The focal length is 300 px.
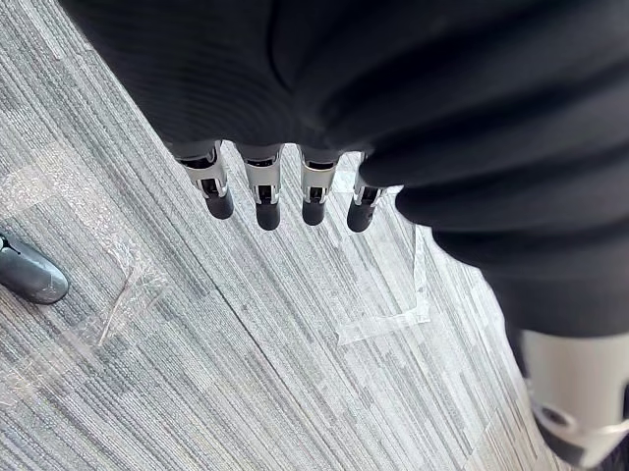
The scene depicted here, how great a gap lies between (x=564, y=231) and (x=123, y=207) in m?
0.624

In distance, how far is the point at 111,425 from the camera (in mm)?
525

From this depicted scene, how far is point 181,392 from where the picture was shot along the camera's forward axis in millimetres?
582

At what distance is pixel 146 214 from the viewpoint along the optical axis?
549 mm

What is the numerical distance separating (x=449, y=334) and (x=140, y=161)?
1.010 metres

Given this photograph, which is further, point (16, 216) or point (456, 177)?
point (16, 216)

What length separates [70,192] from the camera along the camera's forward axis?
1.621 feet

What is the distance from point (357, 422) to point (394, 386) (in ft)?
0.496

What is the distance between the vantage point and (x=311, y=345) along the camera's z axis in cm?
71.3

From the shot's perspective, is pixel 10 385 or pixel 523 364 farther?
pixel 10 385

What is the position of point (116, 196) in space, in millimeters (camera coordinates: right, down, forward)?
(-363, -85, 526)

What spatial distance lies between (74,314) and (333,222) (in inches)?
20.88

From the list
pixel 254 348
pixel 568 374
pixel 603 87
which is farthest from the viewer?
pixel 254 348

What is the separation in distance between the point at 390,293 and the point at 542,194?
816mm

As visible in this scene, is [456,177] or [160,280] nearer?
[456,177]

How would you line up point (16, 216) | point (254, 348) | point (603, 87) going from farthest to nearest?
point (254, 348), point (16, 216), point (603, 87)

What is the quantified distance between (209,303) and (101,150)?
0.332 metres

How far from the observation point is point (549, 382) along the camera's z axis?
0.269 ft

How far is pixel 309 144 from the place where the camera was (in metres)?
0.109

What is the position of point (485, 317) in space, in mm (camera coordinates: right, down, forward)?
(627, 279, 1147)

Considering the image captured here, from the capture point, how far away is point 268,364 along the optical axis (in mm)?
665

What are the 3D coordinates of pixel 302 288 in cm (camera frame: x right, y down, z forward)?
(-4.7, 10.3, 69.5)

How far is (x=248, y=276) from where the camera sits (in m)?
0.636
